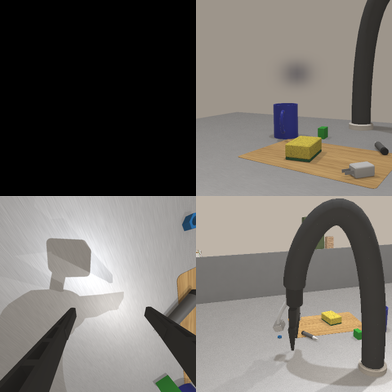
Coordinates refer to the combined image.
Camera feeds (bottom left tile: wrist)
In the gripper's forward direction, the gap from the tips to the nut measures 6.4cm.
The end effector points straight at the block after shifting 15.2cm right and 23.1cm down.
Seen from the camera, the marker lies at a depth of 14.2cm.
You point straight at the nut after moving 9.8cm right and 8.6cm up.
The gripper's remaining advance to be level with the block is 4.1cm.
